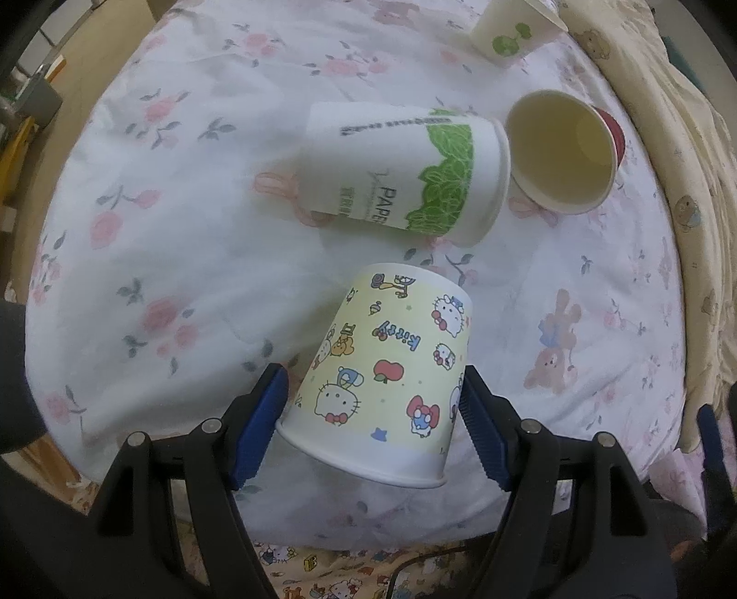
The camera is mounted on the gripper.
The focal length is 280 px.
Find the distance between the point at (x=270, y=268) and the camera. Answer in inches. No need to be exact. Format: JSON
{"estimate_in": 5}

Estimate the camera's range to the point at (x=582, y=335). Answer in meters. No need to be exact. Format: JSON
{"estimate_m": 0.18}

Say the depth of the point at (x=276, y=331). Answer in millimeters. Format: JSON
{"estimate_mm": 130}

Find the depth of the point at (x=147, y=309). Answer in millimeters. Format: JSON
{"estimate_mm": 110}

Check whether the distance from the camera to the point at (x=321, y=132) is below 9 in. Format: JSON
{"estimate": true}

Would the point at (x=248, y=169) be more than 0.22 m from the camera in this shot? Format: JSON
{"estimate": false}

